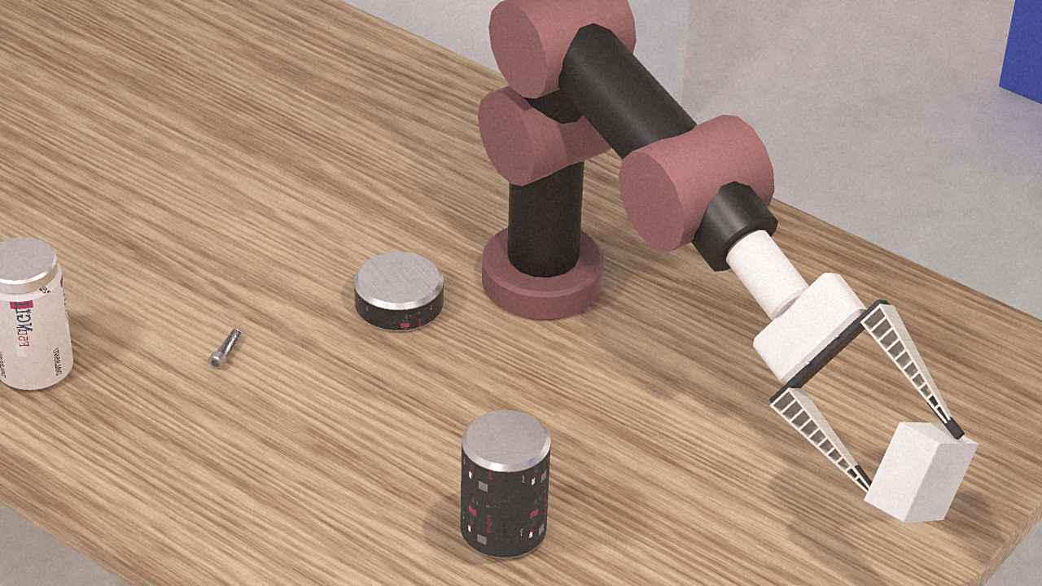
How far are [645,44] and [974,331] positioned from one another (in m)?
1.362

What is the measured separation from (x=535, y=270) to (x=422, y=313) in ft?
0.378

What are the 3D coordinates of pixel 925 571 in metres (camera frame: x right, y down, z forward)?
(0.343, 0.236, 1.972)

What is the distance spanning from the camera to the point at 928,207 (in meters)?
3.575

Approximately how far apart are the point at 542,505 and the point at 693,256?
0.431 meters

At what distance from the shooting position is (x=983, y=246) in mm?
3504

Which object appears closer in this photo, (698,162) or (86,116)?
(698,162)

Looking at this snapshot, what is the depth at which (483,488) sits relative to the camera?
191.9 cm

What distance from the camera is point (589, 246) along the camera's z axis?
224.4 centimetres

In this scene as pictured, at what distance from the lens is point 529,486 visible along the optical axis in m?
1.919

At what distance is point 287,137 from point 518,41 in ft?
1.548

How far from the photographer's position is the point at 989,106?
3.788 meters

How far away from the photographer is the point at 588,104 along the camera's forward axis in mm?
1995

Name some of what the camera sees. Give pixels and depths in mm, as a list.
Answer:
- can (505,483): 1909 mm
- bolt (224,350): 2149 mm

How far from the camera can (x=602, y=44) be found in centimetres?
200.5

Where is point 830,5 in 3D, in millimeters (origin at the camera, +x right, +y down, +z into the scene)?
(534, -496, 4009)

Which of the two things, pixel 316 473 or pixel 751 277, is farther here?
pixel 316 473

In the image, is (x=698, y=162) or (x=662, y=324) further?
(x=662, y=324)
